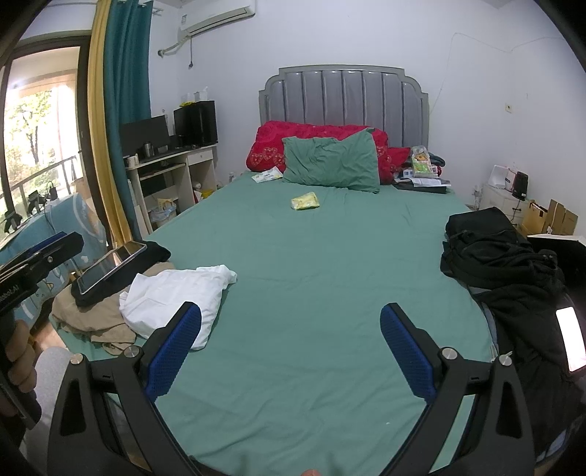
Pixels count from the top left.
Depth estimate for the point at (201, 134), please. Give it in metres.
1.738 metres.

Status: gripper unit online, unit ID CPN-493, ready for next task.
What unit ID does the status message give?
CPN-493

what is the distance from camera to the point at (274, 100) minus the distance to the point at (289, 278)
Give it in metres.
1.118 metres.

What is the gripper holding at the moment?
The gripper isn't holding anything; its jaws are open and empty.

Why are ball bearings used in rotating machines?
They reduce friction between moving parts so shafts can turn smoothly.

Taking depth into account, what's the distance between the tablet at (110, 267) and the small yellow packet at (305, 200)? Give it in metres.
0.787 metres.

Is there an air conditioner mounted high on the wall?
Yes, a white air conditioner is mounted near the ceiling.

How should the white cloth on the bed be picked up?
Pinch a raised fold of the fabric and lift it slowly so it doesn't drag other things along.

